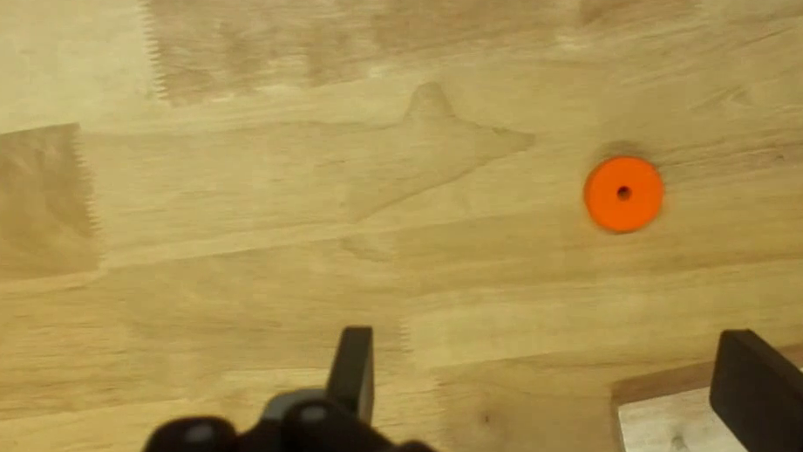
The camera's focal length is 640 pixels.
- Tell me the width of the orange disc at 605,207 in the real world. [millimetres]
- 40 mm
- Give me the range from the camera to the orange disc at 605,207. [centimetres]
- 32.5 cm
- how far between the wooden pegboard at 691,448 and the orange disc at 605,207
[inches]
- 5.5 in
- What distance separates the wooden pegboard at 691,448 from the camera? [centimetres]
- 34.7 cm
